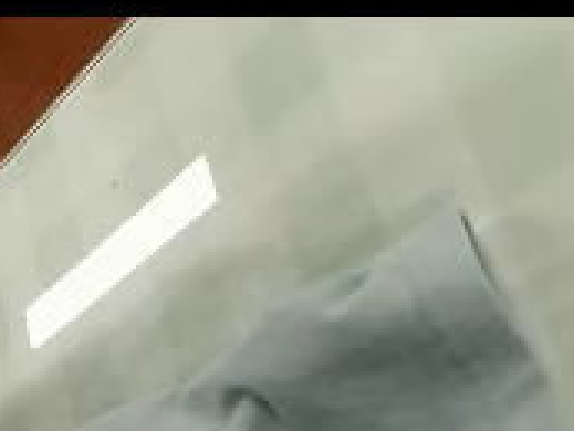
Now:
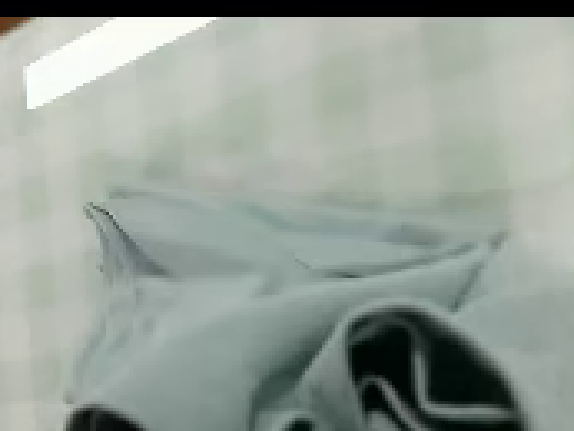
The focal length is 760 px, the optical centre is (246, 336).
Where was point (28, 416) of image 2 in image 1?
out of view
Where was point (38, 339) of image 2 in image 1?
out of view
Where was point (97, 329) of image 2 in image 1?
out of view
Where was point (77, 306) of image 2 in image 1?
out of view
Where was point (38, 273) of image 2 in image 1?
out of view
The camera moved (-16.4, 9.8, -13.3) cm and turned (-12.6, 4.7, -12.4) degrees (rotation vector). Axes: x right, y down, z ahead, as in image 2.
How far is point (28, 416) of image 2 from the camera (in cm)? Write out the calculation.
Match in image 1: out of view, so can't triangulate
Depth by eye ≈ 68.6 cm
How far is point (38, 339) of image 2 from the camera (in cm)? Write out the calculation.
Match in image 1: out of view, so can't triangulate
Depth by eye ≈ 68.0 cm
